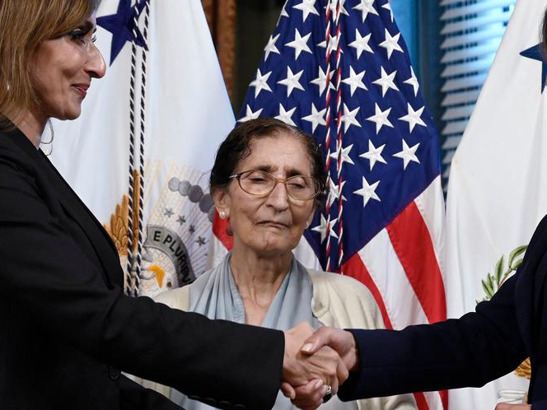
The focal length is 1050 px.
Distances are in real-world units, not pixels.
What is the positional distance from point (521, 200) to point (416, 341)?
1.02 metres

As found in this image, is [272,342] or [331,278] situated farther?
[331,278]

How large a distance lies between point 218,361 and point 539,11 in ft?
5.93

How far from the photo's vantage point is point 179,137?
3400mm

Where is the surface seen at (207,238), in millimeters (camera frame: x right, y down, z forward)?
(-210, 106, 3368)

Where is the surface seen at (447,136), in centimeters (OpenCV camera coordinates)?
(68, -27, 406)

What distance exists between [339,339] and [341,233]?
3.87 feet

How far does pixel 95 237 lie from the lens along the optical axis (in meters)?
1.89

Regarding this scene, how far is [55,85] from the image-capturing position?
198cm

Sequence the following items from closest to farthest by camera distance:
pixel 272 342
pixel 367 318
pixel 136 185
1. pixel 272 342
2. pixel 367 318
3. pixel 136 185

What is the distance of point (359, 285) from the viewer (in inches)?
112

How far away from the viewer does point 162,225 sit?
131 inches

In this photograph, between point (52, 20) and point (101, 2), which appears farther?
point (101, 2)

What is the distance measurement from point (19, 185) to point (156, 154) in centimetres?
168

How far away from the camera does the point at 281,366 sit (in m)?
1.83

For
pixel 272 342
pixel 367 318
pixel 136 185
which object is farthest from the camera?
pixel 136 185

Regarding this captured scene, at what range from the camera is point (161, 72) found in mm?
3511

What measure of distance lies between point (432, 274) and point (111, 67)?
48.8 inches

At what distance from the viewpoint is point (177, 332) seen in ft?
5.82

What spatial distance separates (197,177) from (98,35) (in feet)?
1.86

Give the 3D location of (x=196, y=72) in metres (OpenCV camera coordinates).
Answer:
(-0.25, -0.43, 3.47)

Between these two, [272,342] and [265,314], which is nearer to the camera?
[272,342]

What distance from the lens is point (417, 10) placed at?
420cm
